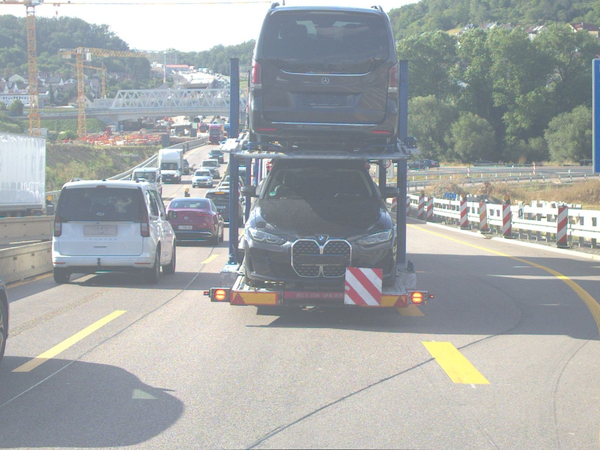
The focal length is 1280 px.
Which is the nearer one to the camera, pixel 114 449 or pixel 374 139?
pixel 114 449

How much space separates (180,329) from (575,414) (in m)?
6.31

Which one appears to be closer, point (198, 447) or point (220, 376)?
point (198, 447)

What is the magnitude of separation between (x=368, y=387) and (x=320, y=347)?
2.48 m

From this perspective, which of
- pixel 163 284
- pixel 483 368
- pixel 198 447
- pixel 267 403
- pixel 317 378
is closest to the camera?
pixel 198 447

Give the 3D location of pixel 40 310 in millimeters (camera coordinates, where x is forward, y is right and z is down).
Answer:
(16821, -3394, 1110)

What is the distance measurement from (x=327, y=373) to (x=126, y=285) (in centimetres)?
1128

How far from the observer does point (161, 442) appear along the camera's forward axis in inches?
312

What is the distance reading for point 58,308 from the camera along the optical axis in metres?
17.1

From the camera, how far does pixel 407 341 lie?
533 inches

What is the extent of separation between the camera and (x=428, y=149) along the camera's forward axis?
622 inches

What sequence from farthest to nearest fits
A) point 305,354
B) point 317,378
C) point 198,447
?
1. point 305,354
2. point 317,378
3. point 198,447

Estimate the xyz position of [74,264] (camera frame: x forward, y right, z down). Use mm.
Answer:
(21614, -3782, 652)

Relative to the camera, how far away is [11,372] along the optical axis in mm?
10833

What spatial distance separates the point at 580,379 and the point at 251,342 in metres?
3.76

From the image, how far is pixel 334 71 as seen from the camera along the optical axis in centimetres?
1516

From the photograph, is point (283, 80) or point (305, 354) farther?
point (283, 80)

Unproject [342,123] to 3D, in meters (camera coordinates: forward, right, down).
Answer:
(15.28, 0.51, -1.20)

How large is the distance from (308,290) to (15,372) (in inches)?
235

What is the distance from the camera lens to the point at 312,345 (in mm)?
13094

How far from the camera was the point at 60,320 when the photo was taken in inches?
609

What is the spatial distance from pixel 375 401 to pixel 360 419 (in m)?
0.83

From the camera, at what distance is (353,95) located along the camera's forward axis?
15.2 meters
